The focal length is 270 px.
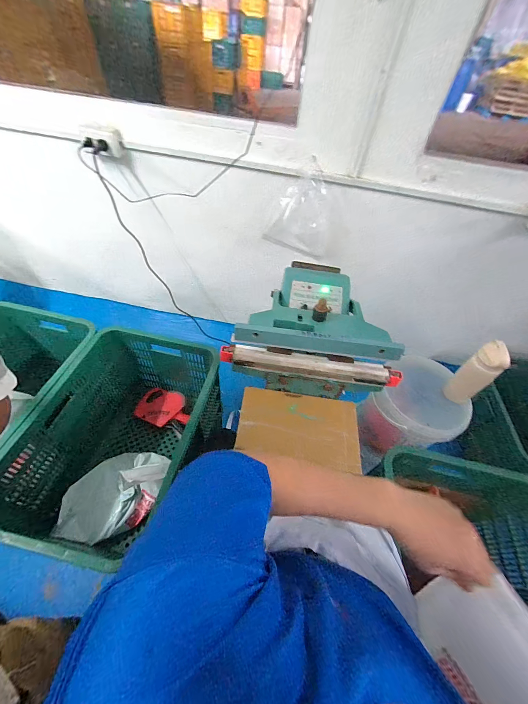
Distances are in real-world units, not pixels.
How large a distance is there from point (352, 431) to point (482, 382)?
14.12 inches

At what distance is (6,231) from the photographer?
4.813 ft

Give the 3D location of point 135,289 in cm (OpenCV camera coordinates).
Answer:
(-73.1, -35.7, 157.1)

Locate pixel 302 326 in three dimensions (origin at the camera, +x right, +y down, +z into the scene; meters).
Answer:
(0.084, -0.055, 0.602)

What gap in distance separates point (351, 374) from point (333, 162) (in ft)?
2.398

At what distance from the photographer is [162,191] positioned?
1.078 m

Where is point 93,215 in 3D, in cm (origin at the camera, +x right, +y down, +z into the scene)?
(-87.5, -70.4, 141.4)

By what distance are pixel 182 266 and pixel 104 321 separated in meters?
0.589

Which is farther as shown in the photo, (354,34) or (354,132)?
(354,132)

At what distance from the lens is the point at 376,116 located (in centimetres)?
80.4

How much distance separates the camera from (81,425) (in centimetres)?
76.7

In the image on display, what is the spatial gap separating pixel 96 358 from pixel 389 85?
110.5cm

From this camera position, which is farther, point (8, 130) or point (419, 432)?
point (8, 130)

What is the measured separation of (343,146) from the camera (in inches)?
34.25

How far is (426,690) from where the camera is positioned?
233mm

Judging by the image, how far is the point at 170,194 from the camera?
107.4 cm

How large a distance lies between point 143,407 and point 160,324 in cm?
68.4

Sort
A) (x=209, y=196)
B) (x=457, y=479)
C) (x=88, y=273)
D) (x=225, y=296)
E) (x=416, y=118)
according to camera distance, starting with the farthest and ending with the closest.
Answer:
(x=88, y=273) → (x=225, y=296) → (x=209, y=196) → (x=416, y=118) → (x=457, y=479)

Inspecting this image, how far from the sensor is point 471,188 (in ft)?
3.954

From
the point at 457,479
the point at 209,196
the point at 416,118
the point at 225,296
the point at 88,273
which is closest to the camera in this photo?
the point at 457,479

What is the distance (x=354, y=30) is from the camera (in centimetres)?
69.1

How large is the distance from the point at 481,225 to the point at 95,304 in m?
1.918

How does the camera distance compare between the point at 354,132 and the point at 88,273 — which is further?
the point at 88,273
